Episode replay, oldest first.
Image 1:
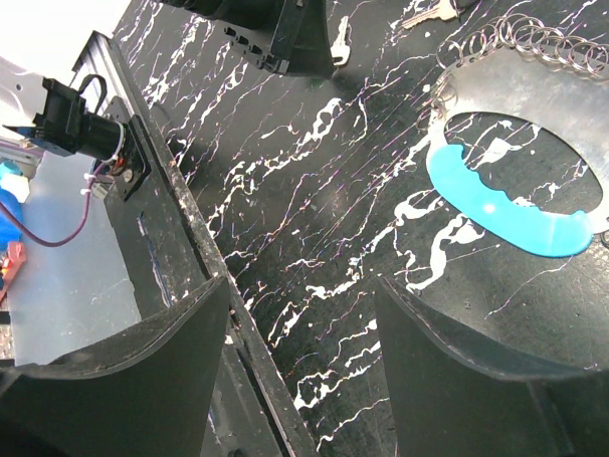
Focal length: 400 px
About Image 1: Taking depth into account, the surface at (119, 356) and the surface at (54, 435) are 2.2 cm apart.
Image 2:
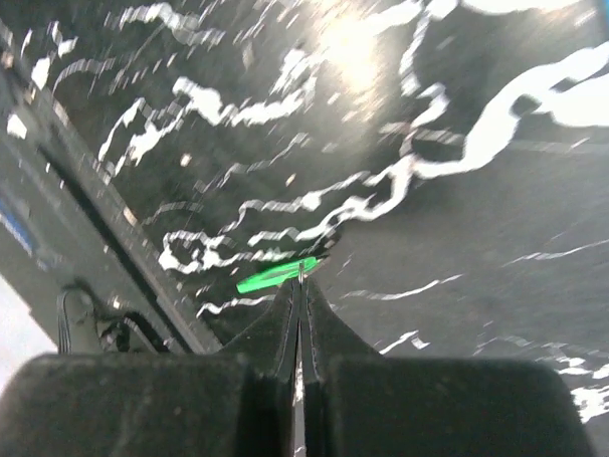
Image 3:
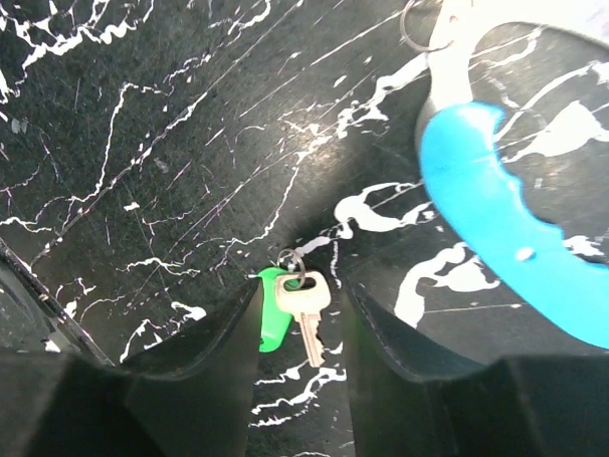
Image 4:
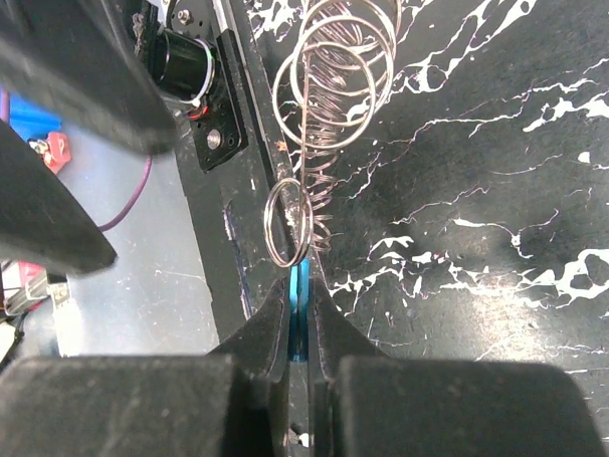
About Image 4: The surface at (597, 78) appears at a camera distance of 21.4 cm.
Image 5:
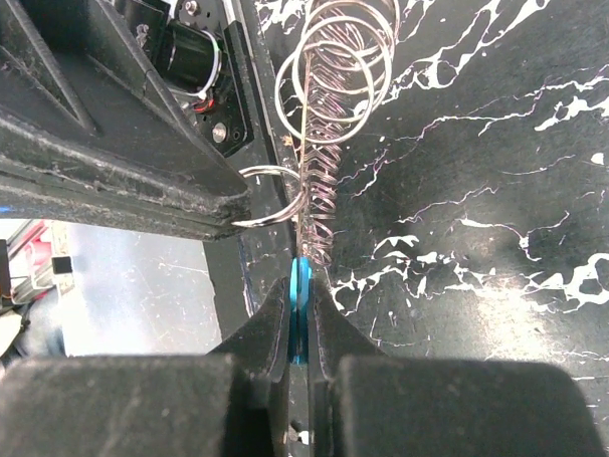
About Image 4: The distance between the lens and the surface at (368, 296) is 30.4 cm.
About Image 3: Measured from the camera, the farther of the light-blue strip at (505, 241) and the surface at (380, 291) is the surface at (380, 291).
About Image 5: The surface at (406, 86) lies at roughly 28.1 cm from the camera.
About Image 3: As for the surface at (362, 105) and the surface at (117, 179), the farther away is the surface at (117, 179).
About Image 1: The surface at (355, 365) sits 30.8 cm from the camera.
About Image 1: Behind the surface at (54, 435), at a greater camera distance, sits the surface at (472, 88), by 23.8 cm.
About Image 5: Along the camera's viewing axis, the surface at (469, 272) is 25.3 cm out.
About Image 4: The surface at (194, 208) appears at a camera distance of 44.1 cm.
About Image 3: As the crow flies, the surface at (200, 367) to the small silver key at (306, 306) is 11.5 cm.
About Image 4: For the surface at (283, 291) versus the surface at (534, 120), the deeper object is the surface at (534, 120).
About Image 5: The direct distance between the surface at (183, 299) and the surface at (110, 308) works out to 19.8 cm.
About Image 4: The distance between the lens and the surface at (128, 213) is 53.5 cm.
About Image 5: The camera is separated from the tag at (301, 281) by 12.9 cm.
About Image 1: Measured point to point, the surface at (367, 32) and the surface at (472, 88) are 12.7 cm apart.
